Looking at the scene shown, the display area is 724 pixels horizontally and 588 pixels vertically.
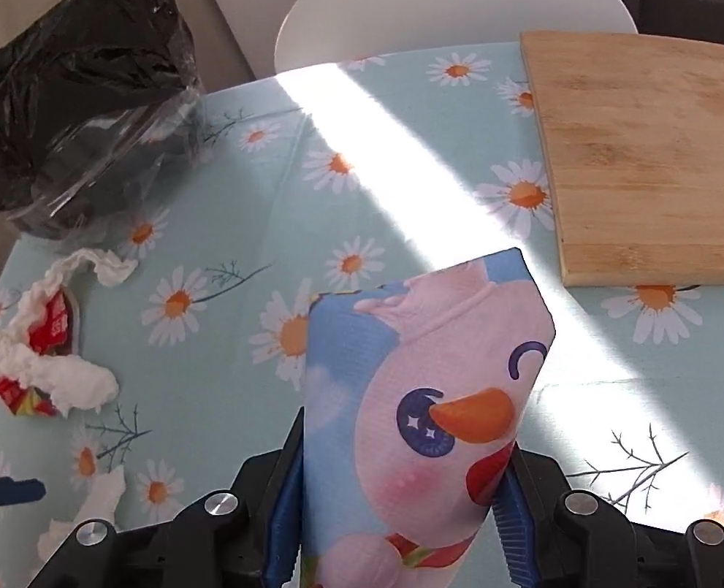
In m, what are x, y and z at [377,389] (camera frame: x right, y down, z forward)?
(0.003, 0.020, 0.093)

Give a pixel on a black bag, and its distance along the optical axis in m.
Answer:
(74,144), 0.258 m

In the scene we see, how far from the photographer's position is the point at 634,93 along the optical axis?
260 millimetres

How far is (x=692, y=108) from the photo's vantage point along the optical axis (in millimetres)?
240

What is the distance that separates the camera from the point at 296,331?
261mm

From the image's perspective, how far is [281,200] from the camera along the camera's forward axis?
31.9cm

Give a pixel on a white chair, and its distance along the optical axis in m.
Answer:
[454, 5], 0.391 m

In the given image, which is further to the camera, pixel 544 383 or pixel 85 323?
pixel 85 323

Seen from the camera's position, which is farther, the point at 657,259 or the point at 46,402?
the point at 46,402

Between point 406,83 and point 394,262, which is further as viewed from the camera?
point 406,83

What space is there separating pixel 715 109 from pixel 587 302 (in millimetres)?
199

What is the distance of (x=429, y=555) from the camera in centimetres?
8.7

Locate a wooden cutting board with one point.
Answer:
(688, 166)

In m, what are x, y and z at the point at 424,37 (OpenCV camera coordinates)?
(0.061, -0.273, 0.419)

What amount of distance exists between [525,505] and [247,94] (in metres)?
0.443

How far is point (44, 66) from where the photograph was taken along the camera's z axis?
0.201 m

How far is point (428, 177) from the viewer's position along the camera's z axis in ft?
0.953

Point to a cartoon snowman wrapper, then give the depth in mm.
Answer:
(425,421), 88 mm

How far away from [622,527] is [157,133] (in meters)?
0.369

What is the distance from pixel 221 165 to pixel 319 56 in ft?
0.627

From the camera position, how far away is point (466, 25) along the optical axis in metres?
0.395
